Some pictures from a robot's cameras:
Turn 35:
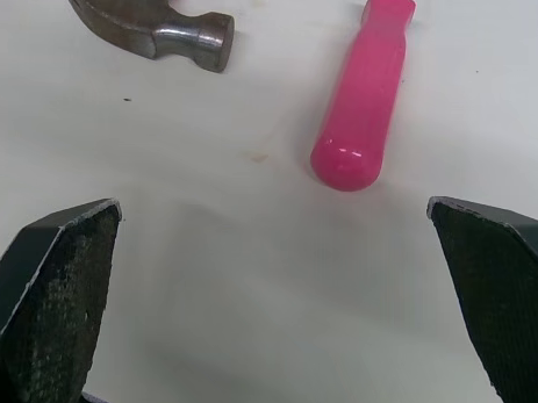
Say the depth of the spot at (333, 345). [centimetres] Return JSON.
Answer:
{"result_cm": 11.8}
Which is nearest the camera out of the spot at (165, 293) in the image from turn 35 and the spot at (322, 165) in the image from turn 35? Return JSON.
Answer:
{"result": "spot at (165, 293) in the image from turn 35"}
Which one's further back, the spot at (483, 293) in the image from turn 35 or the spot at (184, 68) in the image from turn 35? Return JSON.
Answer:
{"result": "spot at (184, 68) in the image from turn 35"}
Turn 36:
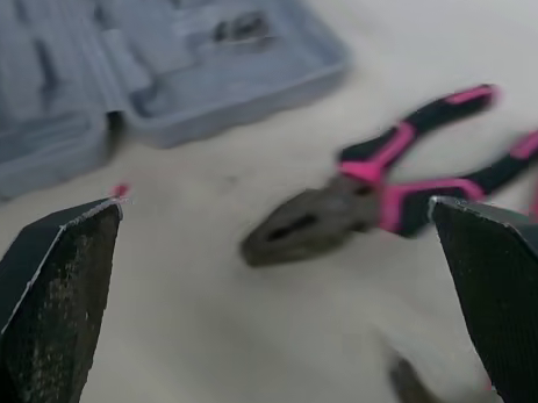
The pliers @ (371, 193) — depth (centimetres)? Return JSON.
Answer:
{"result_cm": 19.6}
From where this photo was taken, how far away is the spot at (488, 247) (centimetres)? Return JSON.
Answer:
{"result_cm": 8.2}
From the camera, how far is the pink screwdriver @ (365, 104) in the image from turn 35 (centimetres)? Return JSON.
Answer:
{"result_cm": 14.5}
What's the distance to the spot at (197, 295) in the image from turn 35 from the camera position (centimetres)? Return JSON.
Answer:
{"result_cm": 12.0}
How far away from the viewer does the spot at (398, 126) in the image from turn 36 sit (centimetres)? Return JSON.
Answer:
{"result_cm": 22.5}
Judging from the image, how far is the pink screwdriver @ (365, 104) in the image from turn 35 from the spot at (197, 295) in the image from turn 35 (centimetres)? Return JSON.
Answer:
{"result_cm": 7.8}
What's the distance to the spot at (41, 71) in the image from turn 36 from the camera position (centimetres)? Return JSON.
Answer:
{"result_cm": 22.9}
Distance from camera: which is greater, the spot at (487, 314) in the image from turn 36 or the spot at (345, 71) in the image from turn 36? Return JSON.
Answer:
{"result": "spot at (345, 71) in the image from turn 36"}
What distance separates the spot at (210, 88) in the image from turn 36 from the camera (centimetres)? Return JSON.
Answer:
{"result_cm": 23.7}
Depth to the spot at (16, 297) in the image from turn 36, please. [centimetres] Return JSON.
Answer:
{"result_cm": 5.7}
